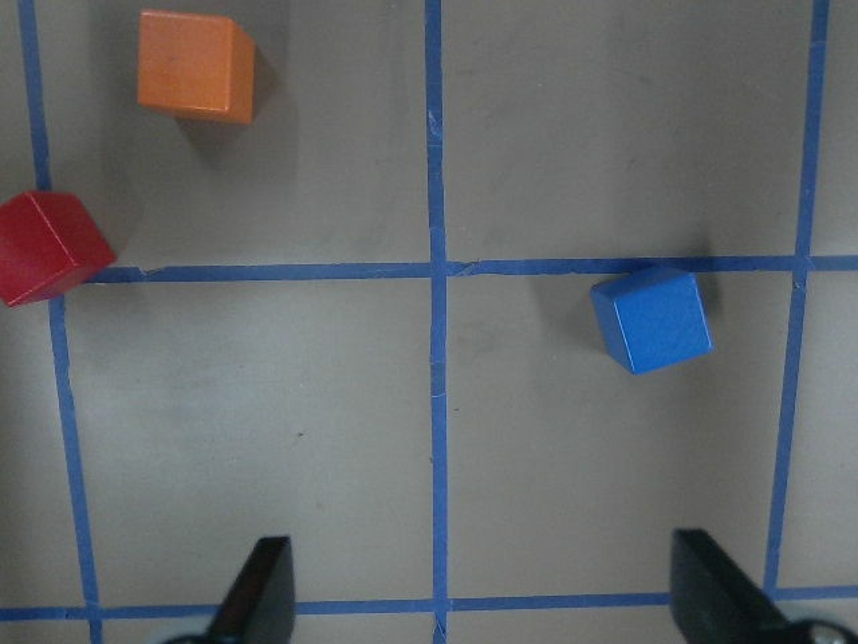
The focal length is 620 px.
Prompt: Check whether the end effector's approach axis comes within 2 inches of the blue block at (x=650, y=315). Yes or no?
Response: No.

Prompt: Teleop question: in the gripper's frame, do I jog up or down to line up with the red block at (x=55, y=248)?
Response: up

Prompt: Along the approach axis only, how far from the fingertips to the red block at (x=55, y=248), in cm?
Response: 19.2

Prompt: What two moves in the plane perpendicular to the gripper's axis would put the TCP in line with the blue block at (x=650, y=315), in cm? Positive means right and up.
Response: 11.2, 3.9

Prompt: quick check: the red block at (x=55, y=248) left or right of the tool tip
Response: left

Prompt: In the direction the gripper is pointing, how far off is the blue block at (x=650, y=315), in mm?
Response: 202

